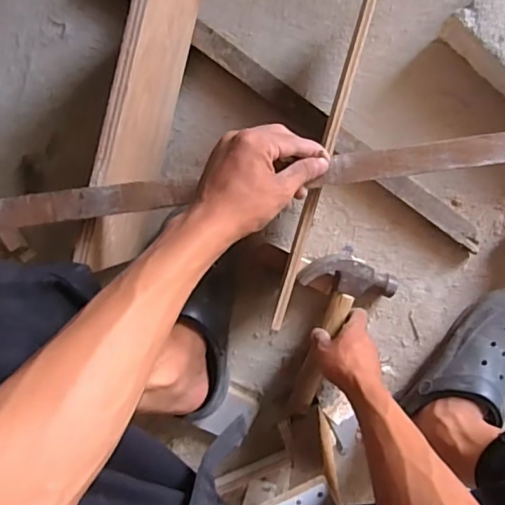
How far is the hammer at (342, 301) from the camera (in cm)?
65.4
